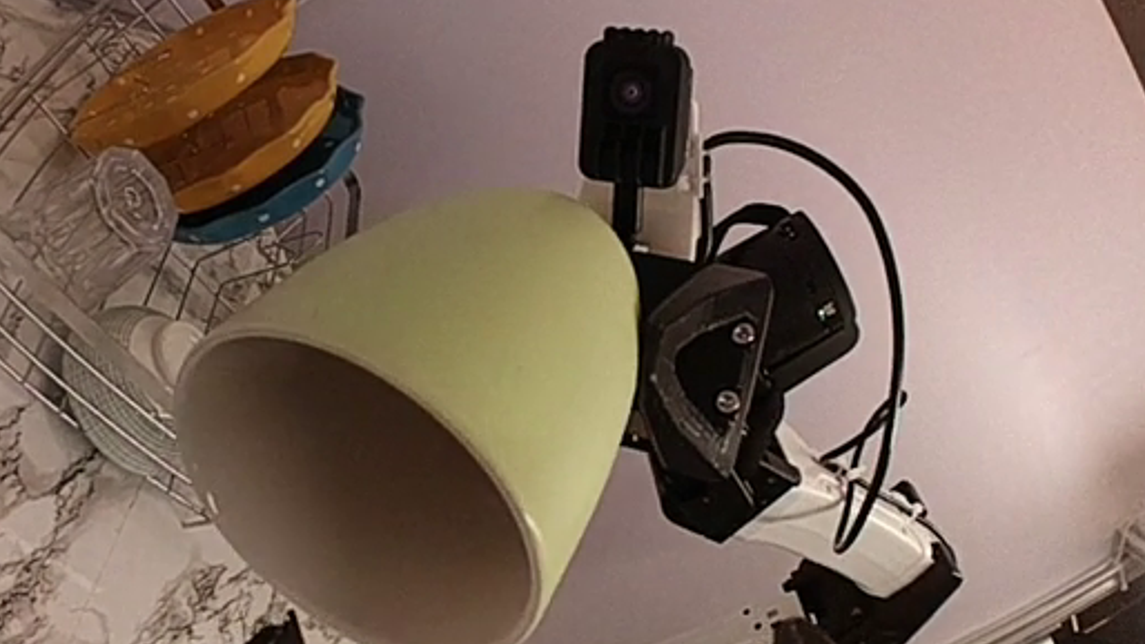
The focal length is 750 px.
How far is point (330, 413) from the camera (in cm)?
15.6
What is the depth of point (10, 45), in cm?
46.5
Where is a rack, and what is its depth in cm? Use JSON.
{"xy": [21, 121], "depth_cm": 45.3}
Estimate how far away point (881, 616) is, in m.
0.458
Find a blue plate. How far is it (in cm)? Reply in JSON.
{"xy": [297, 199], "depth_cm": 50.2}
